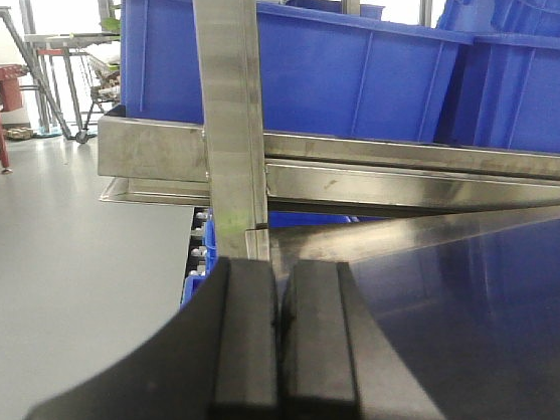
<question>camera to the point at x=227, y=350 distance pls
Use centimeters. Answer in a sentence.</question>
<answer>The depth of the point at x=227, y=350 is 8.2 cm.</answer>
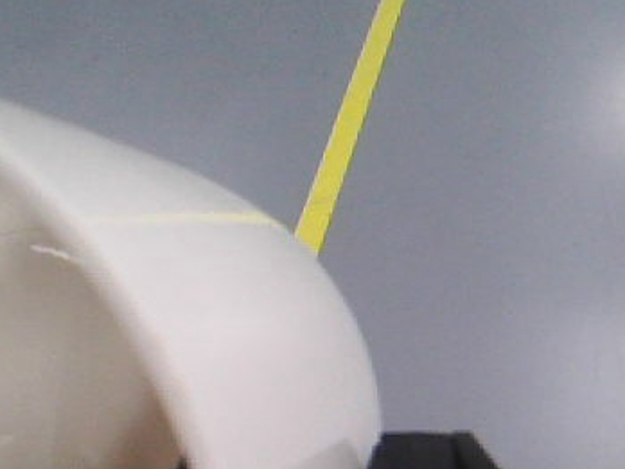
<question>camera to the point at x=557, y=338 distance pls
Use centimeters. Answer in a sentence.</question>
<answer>The depth of the point at x=557, y=338 is 137.5 cm.</answer>
